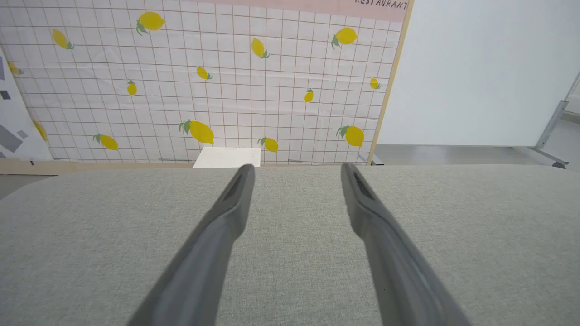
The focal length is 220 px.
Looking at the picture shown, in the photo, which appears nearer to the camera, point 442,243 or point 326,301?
point 326,301

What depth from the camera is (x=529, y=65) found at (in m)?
1.009

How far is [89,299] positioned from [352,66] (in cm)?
82.0

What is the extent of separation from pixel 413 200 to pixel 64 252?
0.396 meters

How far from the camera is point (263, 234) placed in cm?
22.9

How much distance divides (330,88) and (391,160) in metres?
0.594

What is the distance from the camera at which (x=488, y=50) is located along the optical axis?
95.5cm

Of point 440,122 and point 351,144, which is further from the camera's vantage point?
point 440,122

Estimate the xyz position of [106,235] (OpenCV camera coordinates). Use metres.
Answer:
(-0.186, 0.082, 0.219)

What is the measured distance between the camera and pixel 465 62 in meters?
0.973

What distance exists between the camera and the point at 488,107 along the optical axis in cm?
109.7

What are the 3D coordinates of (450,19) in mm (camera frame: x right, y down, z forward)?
(667, -559, 881)

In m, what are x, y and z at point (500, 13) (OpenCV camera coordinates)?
(0.899, -0.602, 0.883)

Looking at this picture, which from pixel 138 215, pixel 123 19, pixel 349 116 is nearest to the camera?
pixel 138 215

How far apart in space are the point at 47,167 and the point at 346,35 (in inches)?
48.22

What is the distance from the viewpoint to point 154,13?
62.3 centimetres

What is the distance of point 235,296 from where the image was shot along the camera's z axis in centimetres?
17.3

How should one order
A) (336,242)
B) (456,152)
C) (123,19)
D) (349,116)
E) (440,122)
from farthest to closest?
1. (456,152)
2. (440,122)
3. (349,116)
4. (123,19)
5. (336,242)

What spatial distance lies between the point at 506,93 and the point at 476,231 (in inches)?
49.97

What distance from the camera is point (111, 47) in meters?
0.651

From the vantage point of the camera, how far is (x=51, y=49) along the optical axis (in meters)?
0.631

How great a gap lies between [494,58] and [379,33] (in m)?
0.704

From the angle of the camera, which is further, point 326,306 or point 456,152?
point 456,152
